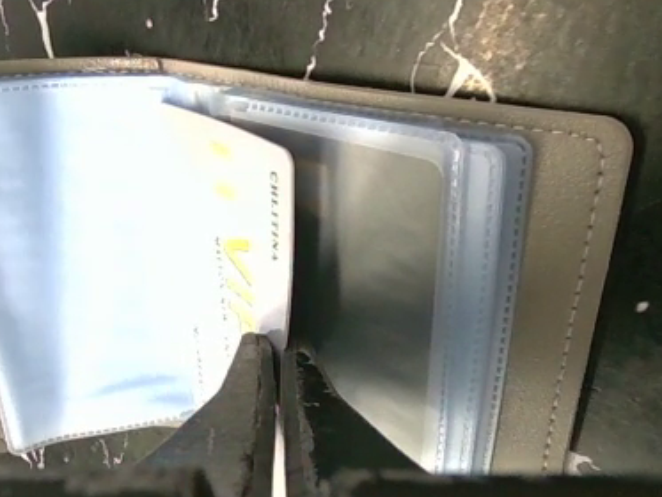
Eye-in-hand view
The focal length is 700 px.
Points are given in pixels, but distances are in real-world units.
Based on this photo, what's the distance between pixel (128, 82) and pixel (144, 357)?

About 7.4 centimeters.

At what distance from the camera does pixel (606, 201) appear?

About 11.4 centimeters.

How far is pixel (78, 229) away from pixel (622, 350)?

About 12.5 centimeters.

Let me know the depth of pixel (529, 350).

About 12.9 centimeters.

